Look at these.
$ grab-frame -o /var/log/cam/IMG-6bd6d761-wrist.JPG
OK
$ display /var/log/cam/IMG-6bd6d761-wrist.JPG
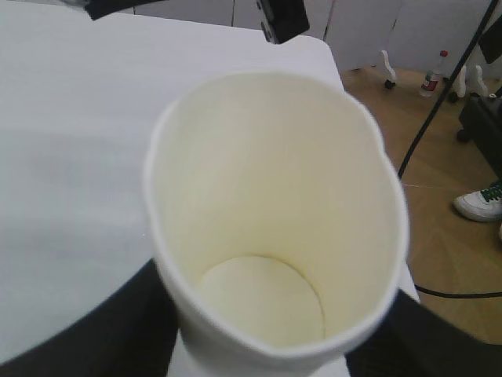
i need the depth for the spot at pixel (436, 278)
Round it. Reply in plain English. Its depth is about 1.08 meters.
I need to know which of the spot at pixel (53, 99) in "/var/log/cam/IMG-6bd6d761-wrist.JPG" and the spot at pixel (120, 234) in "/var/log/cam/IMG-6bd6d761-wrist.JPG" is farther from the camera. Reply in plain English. The spot at pixel (53, 99) in "/var/log/cam/IMG-6bd6d761-wrist.JPG" lies farther out.
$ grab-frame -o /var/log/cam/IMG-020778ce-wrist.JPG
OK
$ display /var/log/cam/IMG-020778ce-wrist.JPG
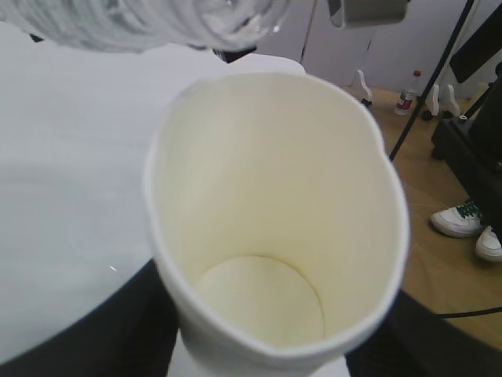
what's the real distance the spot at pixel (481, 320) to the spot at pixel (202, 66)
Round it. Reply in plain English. Estimated: 1.03 meters.
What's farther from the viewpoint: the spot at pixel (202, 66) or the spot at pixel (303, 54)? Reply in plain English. The spot at pixel (303, 54) is the more distant one.
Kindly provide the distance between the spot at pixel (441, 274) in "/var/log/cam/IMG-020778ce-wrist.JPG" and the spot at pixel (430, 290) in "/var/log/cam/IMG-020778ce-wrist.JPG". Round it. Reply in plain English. Somewhere around 0.08 meters.
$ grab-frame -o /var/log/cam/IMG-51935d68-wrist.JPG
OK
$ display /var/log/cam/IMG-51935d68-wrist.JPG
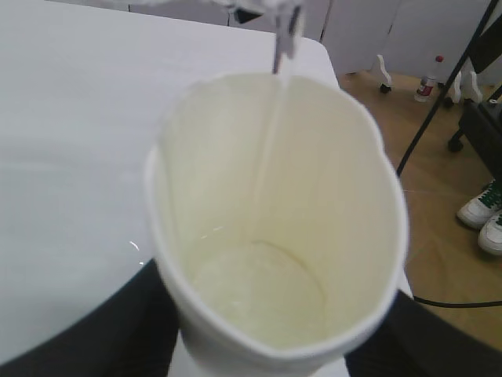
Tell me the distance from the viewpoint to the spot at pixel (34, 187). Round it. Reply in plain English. 0.25 meters.
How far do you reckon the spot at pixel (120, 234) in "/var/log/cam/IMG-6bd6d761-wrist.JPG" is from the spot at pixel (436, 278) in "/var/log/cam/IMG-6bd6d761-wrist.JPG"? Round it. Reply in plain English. Close to 1.05 meters.
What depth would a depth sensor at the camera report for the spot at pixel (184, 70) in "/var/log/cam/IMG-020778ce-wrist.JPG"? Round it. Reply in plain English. The spot at pixel (184, 70) in "/var/log/cam/IMG-020778ce-wrist.JPG" sits about 0.44 meters away.
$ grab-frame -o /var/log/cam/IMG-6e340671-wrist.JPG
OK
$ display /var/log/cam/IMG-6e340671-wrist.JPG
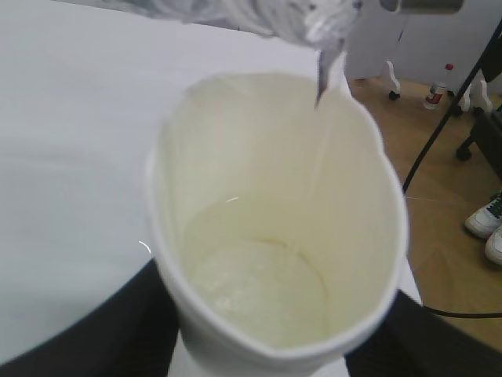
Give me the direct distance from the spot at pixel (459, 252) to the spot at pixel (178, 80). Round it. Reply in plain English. I get 1.12 meters.
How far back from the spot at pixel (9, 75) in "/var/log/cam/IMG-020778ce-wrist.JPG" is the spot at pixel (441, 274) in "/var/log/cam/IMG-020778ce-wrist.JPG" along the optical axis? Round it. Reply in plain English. Looks like 0.77 meters.
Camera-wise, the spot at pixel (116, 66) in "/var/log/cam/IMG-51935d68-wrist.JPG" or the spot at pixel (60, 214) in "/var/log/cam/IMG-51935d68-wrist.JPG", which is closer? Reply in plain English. The spot at pixel (60, 214) in "/var/log/cam/IMG-51935d68-wrist.JPG", it seems.
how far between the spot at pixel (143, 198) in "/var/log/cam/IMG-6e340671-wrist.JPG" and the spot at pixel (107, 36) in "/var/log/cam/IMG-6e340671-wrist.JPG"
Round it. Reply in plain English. roughly 0.25 meters
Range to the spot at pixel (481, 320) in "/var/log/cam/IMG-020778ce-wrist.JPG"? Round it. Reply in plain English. That's 1.04 meters.
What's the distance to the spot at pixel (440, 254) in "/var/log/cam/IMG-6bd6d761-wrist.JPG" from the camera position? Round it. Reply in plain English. About 1.14 meters.
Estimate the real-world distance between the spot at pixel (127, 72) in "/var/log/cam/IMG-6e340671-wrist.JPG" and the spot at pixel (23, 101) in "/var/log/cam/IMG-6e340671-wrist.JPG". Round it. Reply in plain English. 0.10 meters
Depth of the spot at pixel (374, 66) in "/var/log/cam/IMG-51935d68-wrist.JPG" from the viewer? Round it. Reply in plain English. Close to 1.95 meters.
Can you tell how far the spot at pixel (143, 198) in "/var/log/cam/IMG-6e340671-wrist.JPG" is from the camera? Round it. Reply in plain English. Looks like 0.26 meters.
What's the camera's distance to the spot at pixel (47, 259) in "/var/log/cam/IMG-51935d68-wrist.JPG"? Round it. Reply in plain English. Its depth is about 0.22 meters.
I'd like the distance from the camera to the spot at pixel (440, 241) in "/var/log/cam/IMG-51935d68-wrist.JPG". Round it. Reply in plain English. Estimated at 1.20 meters.
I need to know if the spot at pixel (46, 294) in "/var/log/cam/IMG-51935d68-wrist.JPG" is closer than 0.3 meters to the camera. Yes
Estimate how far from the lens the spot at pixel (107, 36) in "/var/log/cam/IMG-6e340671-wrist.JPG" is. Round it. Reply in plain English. 0.43 meters, roughly.
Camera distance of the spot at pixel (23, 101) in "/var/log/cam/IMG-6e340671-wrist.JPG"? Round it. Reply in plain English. It's roughly 0.32 meters from the lens.
